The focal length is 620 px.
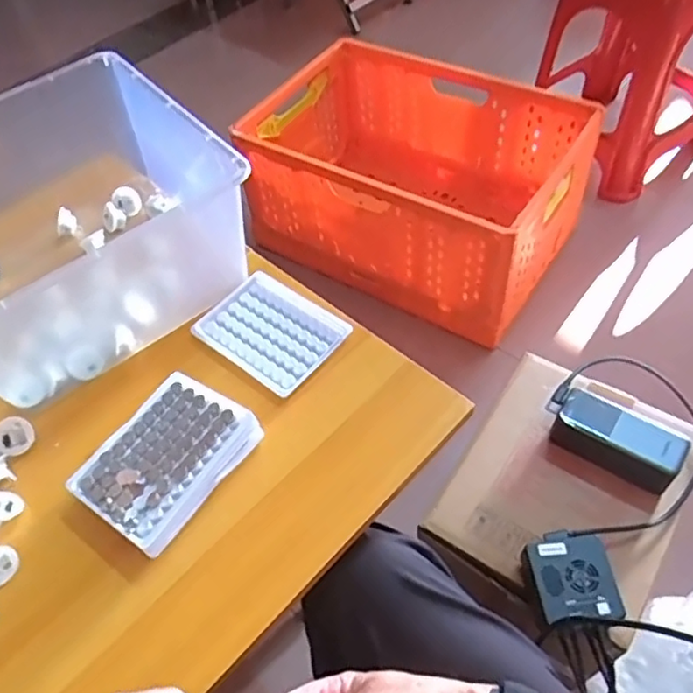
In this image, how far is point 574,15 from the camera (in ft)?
3.951

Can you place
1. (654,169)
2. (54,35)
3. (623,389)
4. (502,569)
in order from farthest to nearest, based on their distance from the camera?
1. (54,35)
2. (654,169)
3. (623,389)
4. (502,569)

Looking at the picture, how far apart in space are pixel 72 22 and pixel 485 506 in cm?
236.9

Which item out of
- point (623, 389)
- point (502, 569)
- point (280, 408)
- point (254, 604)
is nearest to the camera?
point (254, 604)

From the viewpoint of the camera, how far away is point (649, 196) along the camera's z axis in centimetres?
124.8

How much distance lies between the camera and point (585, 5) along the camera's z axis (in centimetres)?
117.2

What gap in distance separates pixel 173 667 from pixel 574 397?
0.475 m

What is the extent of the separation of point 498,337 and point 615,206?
1.307ft

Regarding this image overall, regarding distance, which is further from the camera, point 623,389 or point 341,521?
point 623,389

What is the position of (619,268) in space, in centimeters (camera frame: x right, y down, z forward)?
(51.4, -14.7, 116.2)

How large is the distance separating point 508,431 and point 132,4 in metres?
2.258

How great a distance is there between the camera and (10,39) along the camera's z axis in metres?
2.220

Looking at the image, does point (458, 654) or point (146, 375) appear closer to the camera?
point (458, 654)

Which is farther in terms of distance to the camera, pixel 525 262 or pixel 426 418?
pixel 525 262

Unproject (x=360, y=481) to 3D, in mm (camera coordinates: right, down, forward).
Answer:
(13, 119, 545)

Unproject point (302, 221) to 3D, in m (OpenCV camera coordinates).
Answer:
(-0.084, -0.238, 1.180)

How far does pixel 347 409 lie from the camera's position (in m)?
0.557

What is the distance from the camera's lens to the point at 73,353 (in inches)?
22.88

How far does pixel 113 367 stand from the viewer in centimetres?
58.7

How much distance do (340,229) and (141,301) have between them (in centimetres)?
59.3

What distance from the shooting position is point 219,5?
200.7cm

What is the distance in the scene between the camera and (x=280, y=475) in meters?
0.537

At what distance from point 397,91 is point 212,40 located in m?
0.724
